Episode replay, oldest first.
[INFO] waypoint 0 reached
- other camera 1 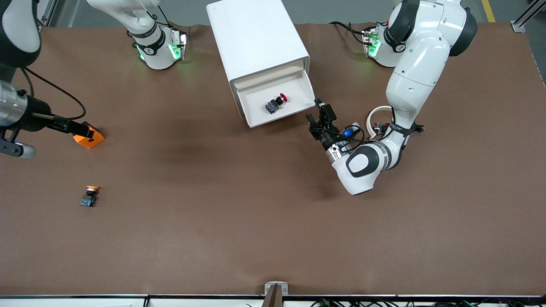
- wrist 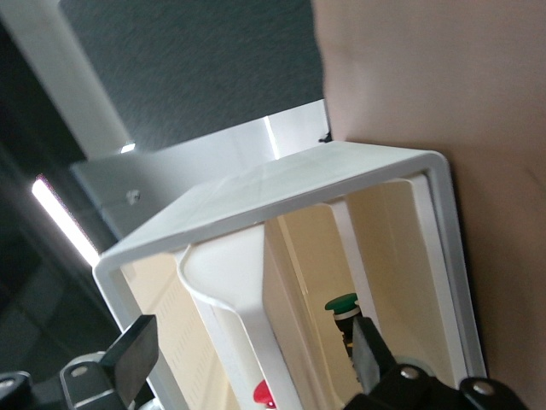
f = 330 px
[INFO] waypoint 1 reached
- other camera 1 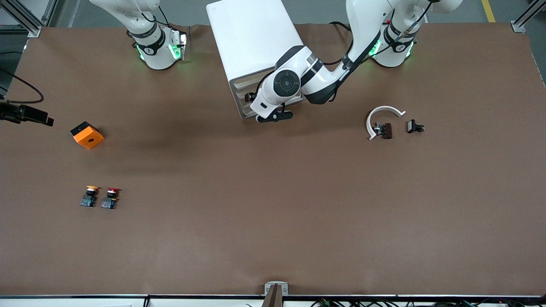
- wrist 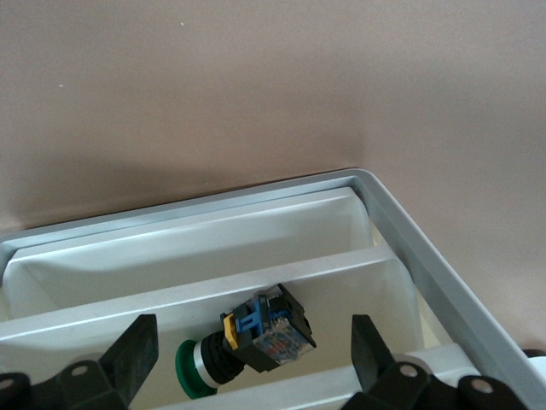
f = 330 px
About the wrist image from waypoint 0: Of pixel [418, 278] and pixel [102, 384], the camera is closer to pixel [102, 384].
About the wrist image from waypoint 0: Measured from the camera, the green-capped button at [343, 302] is 13 in away.
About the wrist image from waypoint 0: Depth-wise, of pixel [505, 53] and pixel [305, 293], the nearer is pixel [505, 53].
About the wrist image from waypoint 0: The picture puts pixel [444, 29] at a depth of 8 in.
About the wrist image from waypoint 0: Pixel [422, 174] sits 10 in from the camera.
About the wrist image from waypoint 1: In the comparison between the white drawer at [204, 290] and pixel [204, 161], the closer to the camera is the white drawer at [204, 290].
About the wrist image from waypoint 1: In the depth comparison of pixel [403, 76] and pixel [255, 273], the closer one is pixel [255, 273].
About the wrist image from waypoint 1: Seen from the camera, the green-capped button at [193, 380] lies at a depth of 8 in.
